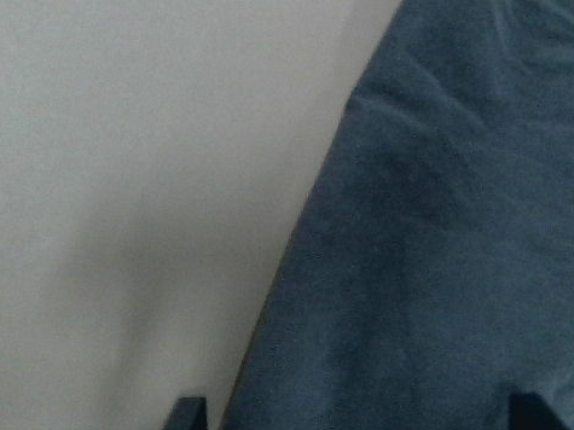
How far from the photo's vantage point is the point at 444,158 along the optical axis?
6.97 inches

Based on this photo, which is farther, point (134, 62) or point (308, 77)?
point (308, 77)

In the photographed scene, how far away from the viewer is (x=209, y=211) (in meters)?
0.157

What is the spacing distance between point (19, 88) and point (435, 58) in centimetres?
12.2

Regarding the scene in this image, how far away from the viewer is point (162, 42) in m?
0.151

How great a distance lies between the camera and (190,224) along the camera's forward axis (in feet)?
0.507

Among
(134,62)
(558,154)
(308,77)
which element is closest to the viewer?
(134,62)

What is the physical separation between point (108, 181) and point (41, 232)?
0.020 m

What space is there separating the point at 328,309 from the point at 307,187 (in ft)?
0.120

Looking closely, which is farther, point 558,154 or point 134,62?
point 558,154

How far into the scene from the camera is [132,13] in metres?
0.148

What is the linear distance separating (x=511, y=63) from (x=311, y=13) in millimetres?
72

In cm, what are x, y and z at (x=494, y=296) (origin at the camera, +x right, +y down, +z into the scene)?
(6.7, 2.6, 17.8)

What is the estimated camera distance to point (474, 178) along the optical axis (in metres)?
0.180

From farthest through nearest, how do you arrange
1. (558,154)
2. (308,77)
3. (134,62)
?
(558,154) > (308,77) > (134,62)

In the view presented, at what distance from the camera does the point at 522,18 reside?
190 millimetres

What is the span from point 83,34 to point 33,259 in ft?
0.188

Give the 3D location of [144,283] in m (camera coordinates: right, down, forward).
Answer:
(-0.037, 0.018, 0.150)

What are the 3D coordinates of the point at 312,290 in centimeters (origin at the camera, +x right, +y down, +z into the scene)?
(0.7, 2.2, 16.3)

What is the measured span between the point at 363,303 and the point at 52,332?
0.084 metres

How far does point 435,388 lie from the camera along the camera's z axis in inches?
6.61

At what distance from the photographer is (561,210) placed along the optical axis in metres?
0.188

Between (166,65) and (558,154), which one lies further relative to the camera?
(558,154)
